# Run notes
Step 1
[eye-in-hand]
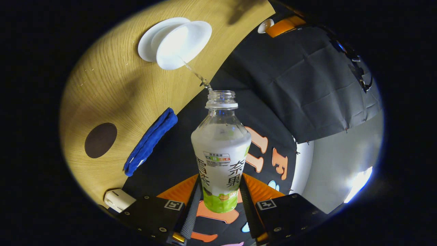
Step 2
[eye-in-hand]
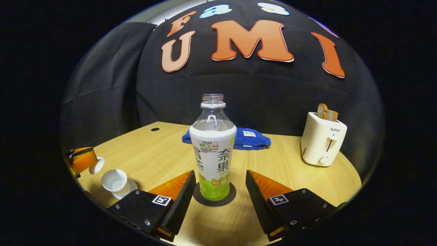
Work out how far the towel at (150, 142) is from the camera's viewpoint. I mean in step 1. I'd say 39.0 centimeters.
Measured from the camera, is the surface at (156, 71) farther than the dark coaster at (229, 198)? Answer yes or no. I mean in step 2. yes
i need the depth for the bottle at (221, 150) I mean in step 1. 8.2 centimeters or so.
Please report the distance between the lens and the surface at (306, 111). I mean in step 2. That's 38.2 centimeters.
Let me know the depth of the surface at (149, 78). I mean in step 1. Close to 15.9 centimeters.
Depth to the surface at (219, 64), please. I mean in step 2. It's about 44.8 centimeters away.
